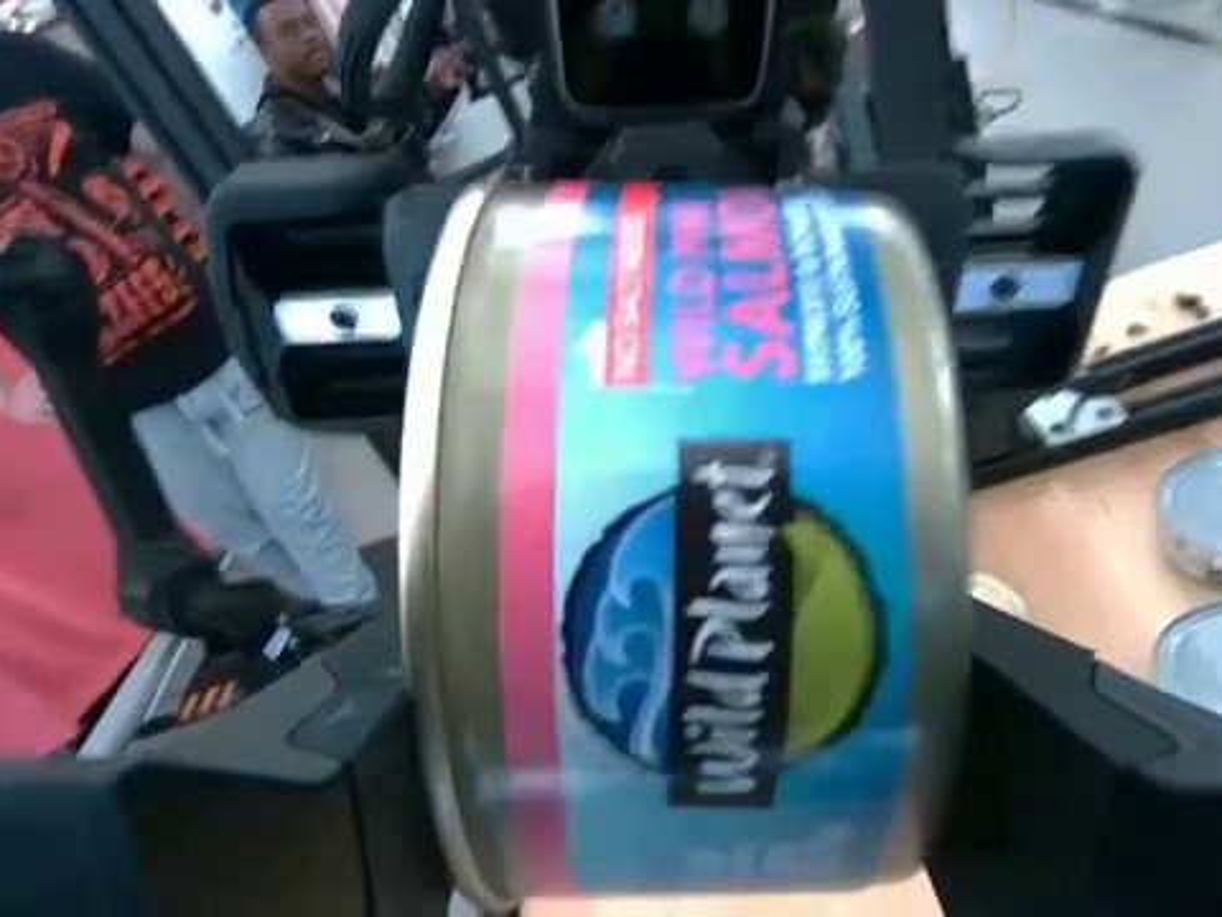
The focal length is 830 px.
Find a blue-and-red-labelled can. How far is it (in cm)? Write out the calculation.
Pixel: (688, 612)
Edge pixels: (404, 550), (966, 530)
Span in pixels = sqrt((966 - 404)**2 + (550 - 530)**2) = 562 px
True span ~ 4.7 cm
Distance from the camera = focal length * true span / span in pixels = 830 * 4.7 / 562 = 6.9 cm
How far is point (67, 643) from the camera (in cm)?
239.4
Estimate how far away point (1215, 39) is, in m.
2.611
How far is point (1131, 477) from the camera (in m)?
0.521
